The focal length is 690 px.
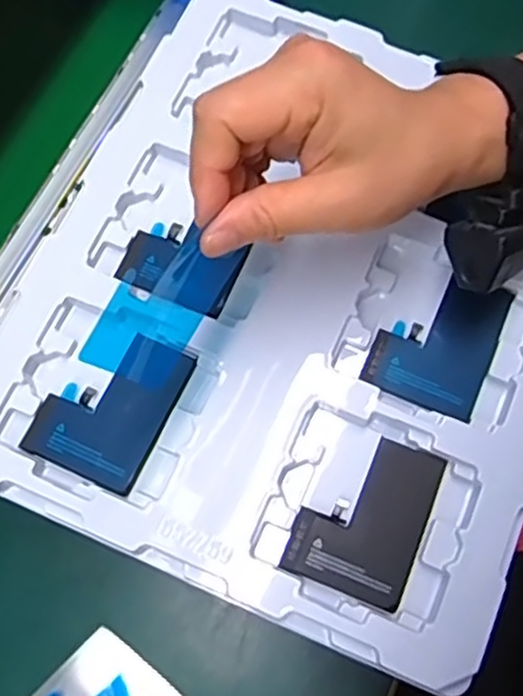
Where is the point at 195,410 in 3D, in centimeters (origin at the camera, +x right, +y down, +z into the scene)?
(-3.3, 3.1, 34.6)

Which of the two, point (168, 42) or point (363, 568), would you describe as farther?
point (168, 42)

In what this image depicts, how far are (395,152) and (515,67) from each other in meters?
0.087

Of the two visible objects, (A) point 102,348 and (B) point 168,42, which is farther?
(B) point 168,42

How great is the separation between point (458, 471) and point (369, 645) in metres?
0.092

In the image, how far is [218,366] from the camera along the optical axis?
35.1cm

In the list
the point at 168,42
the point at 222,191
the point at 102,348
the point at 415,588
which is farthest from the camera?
the point at 168,42

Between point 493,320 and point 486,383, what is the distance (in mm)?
36

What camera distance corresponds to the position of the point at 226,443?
0.339 metres

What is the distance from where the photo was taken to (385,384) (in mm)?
347

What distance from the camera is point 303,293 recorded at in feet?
1.172

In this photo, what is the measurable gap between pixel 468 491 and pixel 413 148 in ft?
0.547

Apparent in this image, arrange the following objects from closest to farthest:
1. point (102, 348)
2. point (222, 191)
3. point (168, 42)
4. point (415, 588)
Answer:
1. point (222, 191)
2. point (415, 588)
3. point (102, 348)
4. point (168, 42)

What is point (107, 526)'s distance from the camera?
0.329 meters

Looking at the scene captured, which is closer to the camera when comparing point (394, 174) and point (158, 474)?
point (394, 174)

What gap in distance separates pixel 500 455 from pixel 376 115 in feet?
0.566

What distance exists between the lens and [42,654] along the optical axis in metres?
0.401

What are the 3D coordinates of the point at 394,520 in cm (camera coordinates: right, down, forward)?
(6.5, 8.3, 33.0)

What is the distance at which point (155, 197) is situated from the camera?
386mm

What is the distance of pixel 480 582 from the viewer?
1.020ft

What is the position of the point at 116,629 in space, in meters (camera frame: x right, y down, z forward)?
(-0.081, 0.157, 0.391)

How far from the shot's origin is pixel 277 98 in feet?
0.806

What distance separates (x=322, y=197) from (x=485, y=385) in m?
0.144
